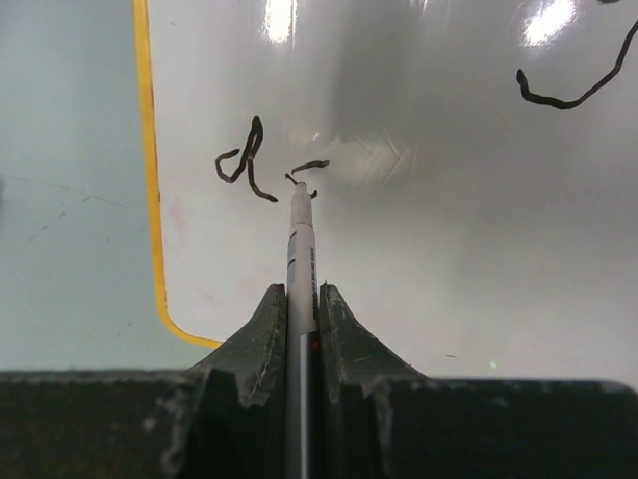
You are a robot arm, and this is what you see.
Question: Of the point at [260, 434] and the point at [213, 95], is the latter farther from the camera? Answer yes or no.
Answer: yes

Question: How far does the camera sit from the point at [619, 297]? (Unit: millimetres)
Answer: About 229 mm.

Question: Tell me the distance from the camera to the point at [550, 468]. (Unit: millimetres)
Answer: Its depth is about 30 mm.

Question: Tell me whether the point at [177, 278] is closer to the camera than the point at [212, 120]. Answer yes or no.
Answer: no

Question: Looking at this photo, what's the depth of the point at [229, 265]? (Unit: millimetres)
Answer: Its depth is about 240 mm.

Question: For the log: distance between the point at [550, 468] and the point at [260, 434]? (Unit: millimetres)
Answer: Around 43 mm.

